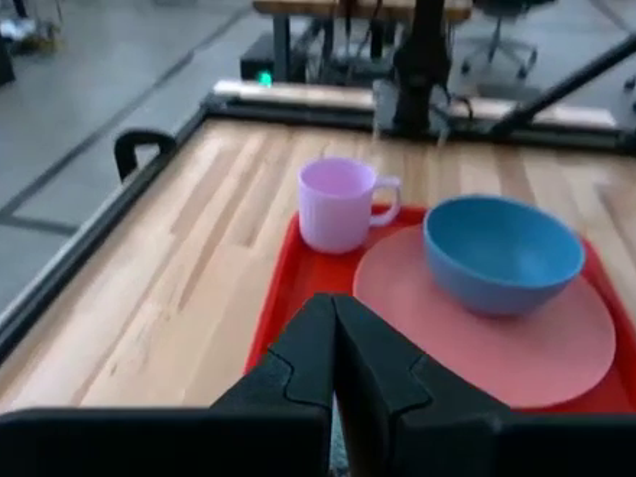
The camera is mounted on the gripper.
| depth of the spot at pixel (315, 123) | 84 cm |
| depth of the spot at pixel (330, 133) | 82 cm |
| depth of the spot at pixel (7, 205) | 210 cm |
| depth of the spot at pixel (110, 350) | 45 cm |
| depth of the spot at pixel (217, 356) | 45 cm |
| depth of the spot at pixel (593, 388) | 41 cm |
